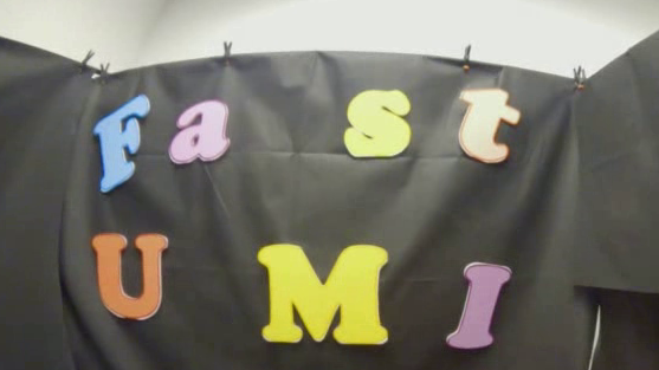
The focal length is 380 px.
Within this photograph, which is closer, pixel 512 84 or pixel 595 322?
pixel 595 322

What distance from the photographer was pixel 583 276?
2.911 ft

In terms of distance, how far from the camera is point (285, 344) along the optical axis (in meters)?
1.04

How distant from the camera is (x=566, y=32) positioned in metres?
1.14

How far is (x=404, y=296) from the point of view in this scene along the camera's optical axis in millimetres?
1027

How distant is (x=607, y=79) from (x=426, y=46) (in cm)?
60.1

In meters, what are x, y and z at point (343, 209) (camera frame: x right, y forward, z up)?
(0.041, 1.107, -0.082)

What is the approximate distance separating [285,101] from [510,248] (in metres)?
0.89

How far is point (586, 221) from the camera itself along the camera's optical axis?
3.055ft

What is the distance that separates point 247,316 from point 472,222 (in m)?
0.75

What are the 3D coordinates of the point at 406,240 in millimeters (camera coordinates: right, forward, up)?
(218, 1057, -181)

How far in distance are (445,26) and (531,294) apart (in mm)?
1090

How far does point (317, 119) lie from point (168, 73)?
2.252 ft

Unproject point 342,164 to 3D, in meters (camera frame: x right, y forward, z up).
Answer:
(0.036, 1.142, 0.069)

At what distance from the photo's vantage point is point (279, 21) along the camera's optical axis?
130.9 cm

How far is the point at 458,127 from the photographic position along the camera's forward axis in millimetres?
1134

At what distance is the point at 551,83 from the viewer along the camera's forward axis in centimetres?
114.3

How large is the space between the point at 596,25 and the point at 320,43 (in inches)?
41.81

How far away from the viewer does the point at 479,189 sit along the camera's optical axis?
3.536 feet

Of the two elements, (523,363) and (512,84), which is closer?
(523,363)

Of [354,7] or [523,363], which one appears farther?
[354,7]
